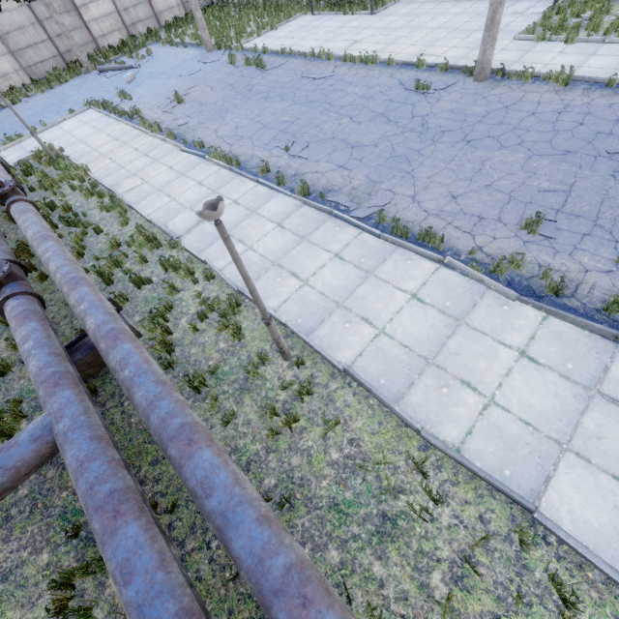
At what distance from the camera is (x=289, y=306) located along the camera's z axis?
6.44 m

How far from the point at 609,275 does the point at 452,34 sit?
47.3 feet

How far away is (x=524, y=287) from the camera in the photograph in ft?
18.7

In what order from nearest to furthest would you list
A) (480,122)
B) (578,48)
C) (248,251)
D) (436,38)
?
(248,251)
(480,122)
(578,48)
(436,38)

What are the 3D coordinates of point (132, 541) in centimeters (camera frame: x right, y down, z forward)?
(-190, 248, 331)

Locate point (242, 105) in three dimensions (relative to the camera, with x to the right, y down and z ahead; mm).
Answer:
(-2907, -8803, 13383)

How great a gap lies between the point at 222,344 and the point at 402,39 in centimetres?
1709

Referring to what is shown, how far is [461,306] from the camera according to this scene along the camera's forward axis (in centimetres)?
571

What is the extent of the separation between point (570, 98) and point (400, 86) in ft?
17.7

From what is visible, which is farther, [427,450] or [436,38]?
[436,38]

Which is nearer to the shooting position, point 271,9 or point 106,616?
point 106,616

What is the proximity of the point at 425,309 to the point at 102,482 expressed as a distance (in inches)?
217

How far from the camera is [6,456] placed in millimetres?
4188

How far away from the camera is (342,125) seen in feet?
35.0

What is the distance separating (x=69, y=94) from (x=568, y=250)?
27735 mm

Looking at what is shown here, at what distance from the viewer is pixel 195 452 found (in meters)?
3.73

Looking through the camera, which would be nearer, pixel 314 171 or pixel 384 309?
pixel 384 309

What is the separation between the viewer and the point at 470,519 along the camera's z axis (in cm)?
390

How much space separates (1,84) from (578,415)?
3675 cm

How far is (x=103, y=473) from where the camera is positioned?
3.81m

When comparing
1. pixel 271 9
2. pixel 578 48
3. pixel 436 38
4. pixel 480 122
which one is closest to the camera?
pixel 480 122

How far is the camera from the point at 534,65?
1073 cm

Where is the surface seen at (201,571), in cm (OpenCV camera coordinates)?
(-142, 345, 409)
